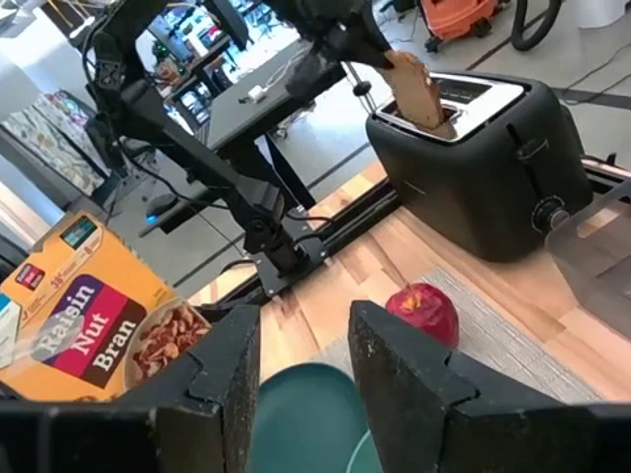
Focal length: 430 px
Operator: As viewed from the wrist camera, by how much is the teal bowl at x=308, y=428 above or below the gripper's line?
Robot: Down 32.5cm.
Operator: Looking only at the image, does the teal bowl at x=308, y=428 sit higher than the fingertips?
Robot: No.
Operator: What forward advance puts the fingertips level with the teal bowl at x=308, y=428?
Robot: 29.0cm.
